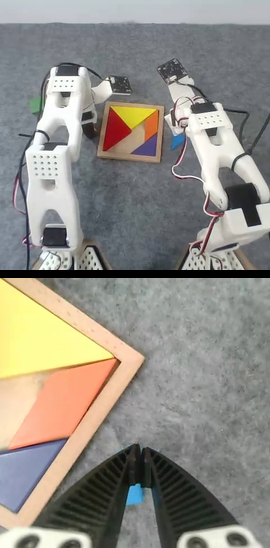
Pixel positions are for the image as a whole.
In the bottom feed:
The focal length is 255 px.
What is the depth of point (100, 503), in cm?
8.9
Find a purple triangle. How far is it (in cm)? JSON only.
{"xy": [14, 472], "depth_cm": 14.3}
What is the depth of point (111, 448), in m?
0.157
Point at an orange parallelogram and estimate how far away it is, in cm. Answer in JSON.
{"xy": [59, 410], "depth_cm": 14.5}
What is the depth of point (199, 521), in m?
0.082
